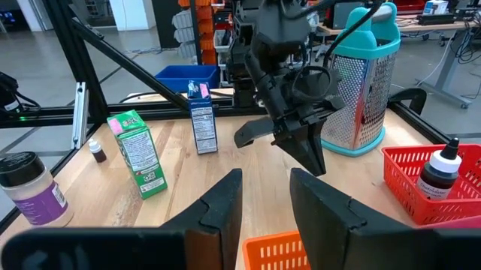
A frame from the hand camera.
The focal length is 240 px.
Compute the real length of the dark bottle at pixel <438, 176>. 7.8 cm.
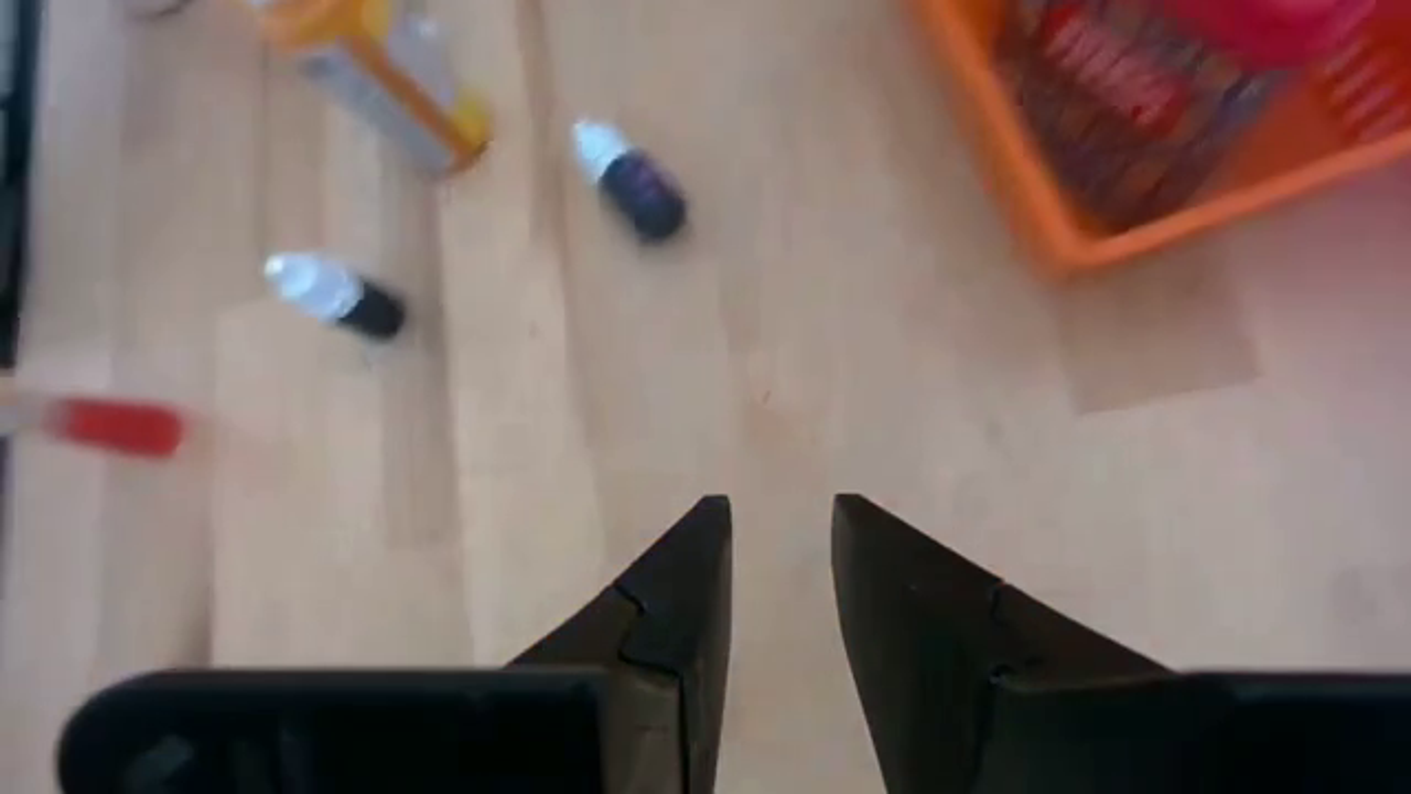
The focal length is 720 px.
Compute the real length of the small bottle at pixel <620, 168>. 4.9 cm.
